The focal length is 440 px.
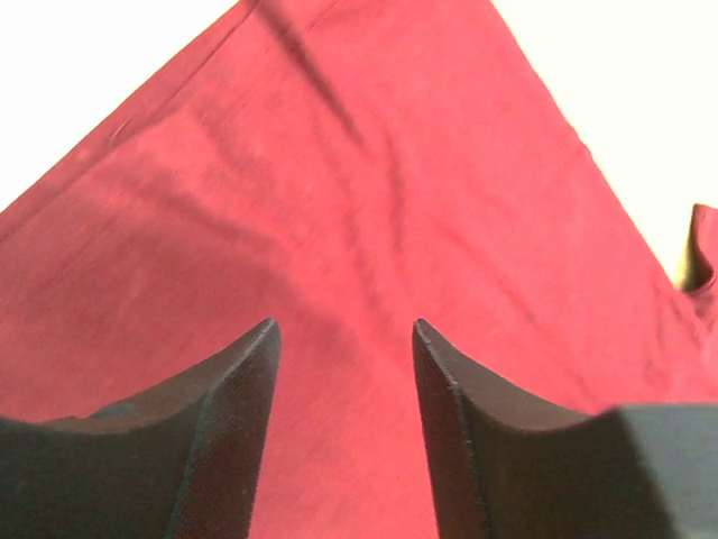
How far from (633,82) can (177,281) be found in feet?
1.063

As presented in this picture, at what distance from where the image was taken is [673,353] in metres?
0.355

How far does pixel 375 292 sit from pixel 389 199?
0.048 m

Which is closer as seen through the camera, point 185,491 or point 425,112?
point 185,491

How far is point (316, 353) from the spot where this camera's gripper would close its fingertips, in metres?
0.069

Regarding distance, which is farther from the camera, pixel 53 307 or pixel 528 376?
pixel 528 376

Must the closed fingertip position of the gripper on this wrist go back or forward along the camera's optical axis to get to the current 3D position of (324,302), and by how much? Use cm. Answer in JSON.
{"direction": "forward", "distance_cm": 6.4}

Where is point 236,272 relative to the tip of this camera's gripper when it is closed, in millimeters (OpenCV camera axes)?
(-49, -20, 44)

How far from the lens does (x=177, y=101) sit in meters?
0.177

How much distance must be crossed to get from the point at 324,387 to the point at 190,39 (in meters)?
0.165

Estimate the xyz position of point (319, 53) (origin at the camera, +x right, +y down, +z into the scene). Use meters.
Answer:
(-0.020, -0.102, 0.202)

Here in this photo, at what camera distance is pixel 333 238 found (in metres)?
0.212

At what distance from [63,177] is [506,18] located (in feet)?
0.788

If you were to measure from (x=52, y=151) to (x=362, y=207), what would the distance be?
12.9 centimetres

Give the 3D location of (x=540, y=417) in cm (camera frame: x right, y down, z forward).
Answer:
(2.8, 2.3, 6.9)

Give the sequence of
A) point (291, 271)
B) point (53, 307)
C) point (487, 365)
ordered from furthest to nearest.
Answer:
point (487, 365), point (291, 271), point (53, 307)

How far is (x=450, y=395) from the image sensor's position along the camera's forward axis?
0.087 meters

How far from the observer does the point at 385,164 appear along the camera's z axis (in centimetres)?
22.2

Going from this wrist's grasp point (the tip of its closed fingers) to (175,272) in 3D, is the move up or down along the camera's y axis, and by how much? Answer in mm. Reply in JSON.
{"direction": "up", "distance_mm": 20}

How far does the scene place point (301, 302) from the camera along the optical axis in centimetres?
20.7

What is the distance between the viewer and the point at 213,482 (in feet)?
0.281

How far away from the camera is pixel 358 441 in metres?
0.229

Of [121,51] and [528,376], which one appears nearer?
[121,51]

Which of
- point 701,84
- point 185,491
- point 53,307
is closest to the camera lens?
point 185,491

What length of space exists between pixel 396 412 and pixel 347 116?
0.509 ft

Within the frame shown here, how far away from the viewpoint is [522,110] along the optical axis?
26.0 centimetres

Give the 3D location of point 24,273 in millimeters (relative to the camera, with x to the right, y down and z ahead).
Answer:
(-124, -1, 159)
